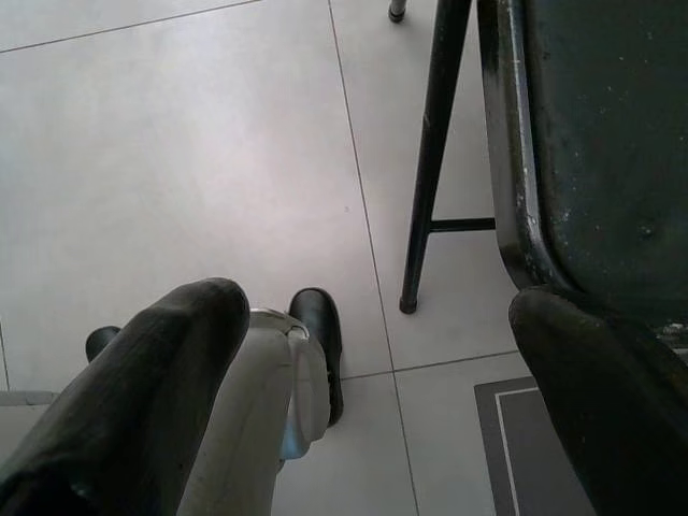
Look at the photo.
### Along the optical axis, what's the offset from the spot at pixel (658, 416) to the spot at pixel (72, 118), in inches?
23.4

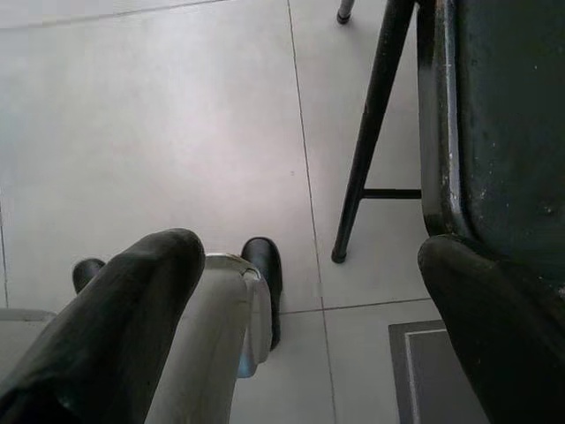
### Along the optical axis, what's the offset from the spot at pixel (154, 246) to the spot at pixel (290, 274), in inches?
21.2

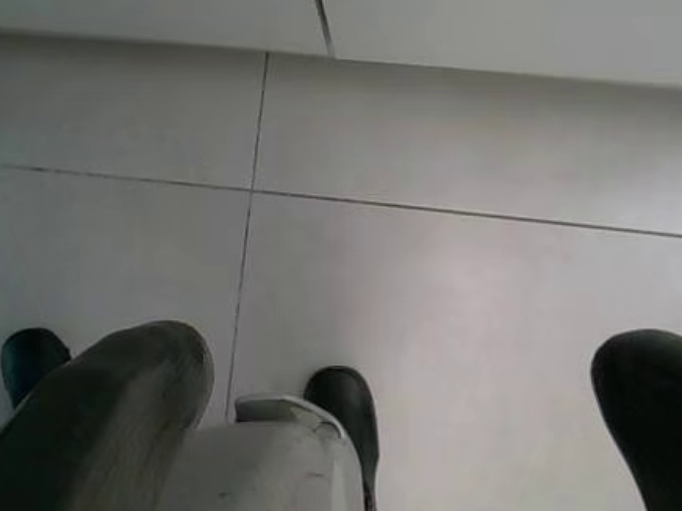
### Along the optical axis, what's the offset from the spot at pixel (105, 461) to the spot at pixel (384, 141), in inches?
20.7

